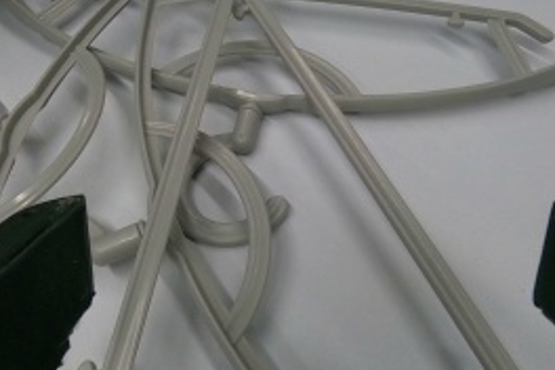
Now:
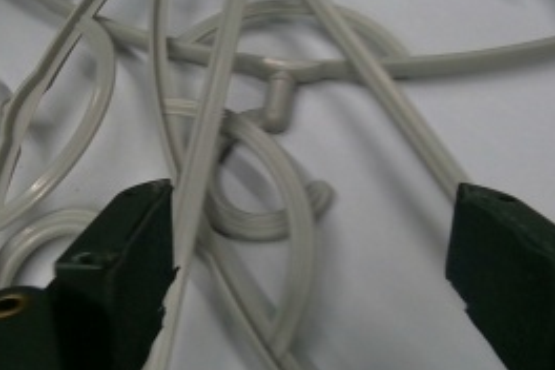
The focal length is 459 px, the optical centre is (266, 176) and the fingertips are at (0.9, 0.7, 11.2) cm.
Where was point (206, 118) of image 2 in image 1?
[182, 138]
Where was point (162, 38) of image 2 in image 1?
[147, 69]
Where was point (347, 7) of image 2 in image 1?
[309, 51]
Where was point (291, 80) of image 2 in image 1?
[258, 110]
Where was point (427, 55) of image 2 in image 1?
[376, 94]
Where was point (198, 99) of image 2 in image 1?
[176, 122]
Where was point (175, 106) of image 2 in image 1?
[156, 127]
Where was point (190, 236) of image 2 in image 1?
[163, 238]
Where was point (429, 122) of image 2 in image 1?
[372, 152]
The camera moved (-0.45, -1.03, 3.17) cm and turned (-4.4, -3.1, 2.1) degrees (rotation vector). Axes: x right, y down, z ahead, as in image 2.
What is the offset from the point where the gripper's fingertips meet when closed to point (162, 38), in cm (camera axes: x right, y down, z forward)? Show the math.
Same point in image 1: (147, 69)
Lens distortion: small
With the camera's turn undone = (147, 69) rotated by (4.4, 3.1, -2.1) degrees = (166, 37)
Disparity in x = 166 − 162 = 4 px, too small to triangulate
Depth by eye ≈ 24.6 cm
Right of the camera = (x − centre x) × depth ÷ focal length = (162 − 266) × 24.6 ÷ 459 = -5.6 cm
Down from the camera = (y − centre y) × depth ÷ focal length = (38 − 176) × 24.6 ÷ 459 = -7.4 cm
Offset = (right, down, depth) − fingertips = (-5.6, -7.4, 24.6) − (0.9, 0.7, 11.2) = (-6.5, -8.1, 13.4) cm
Between the fingers? no
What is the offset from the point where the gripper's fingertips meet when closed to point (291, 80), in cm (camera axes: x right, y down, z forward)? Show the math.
Same point in image 1: (258, 110)
Lens distortion: small
With the camera's turn undone = (258, 110) rotated by (4.4, 3.1, -2.1) degrees = (280, 73)
Disparity in x = 280 − 291 = -11 px
Pixels from centre = 280 − 266 = 14 px
Depth = (focal length × move right − pixels from centre × move ahead) ÷ disparity = (459 × (-0.45) − 14 × 3.17) ÷ (-11) = (-206.55 − 44.38) ÷ (-11) = -250.93 ÷ (-11) = 22.8 cm
Right of the camera = (x − centre x) × depth ÷ focal length = (291 − 266) × 22.8 ÷ 459 = 1.2 cm
Down from the camera = (y − centre y) × depth ÷ focal length = (80 − 176) × 22.8 ÷ 459 = -4.8 cm
Offset = (right, down, depth) − fingertips = (1.2, -4.8, 22.8) − (0.9, 0.7, 11.2) = (0.3, -5.5, 11.6) cm
Between the fingers? no
